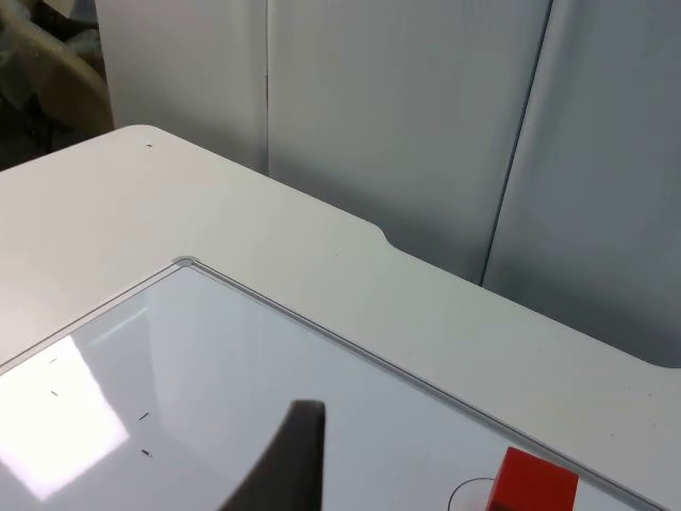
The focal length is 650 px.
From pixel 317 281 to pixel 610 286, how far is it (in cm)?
34.2

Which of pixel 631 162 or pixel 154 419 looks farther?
pixel 631 162

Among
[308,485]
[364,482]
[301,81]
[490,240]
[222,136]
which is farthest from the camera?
[222,136]

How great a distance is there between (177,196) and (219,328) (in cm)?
29.8

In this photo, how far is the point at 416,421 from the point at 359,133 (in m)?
0.440

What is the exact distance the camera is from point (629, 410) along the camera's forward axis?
645mm

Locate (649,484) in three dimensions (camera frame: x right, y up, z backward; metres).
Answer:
(0.271, -0.184, -0.572)

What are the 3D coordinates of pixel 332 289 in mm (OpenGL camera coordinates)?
(-8, -17, -765)

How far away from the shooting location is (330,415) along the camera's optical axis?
59.9cm

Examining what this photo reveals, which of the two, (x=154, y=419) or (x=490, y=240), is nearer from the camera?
(x=154, y=419)

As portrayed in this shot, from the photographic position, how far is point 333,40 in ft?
2.767

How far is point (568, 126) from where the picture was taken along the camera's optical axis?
70.2 centimetres

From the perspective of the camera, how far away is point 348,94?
86.9 cm

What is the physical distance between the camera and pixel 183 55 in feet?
3.396

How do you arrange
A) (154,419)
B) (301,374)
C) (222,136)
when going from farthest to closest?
(222,136), (301,374), (154,419)

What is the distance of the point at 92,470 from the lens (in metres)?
0.533

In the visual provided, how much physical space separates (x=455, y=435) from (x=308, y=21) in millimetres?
564

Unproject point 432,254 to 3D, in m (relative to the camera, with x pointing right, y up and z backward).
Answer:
(0.129, 0.027, -0.903)

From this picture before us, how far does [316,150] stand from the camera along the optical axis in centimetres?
95.8

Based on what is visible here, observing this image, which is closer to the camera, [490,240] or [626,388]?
[626,388]

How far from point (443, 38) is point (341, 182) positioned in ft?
0.900

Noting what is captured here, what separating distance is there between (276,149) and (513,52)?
1.388ft

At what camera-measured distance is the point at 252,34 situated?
3.032ft
